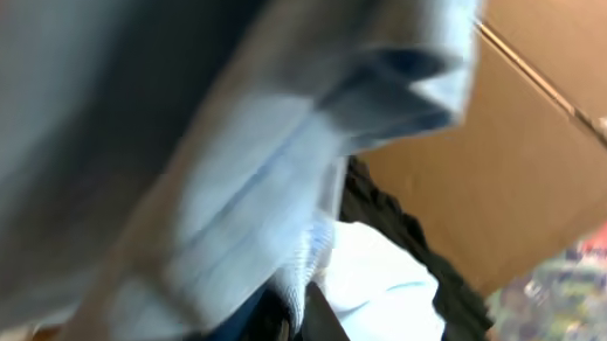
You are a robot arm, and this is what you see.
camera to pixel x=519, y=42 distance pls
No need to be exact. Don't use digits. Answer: Thirty-three inches.
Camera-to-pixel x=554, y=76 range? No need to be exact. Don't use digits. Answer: Thirty-two inches.
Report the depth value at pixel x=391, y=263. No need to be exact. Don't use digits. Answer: Twenty-four inches.
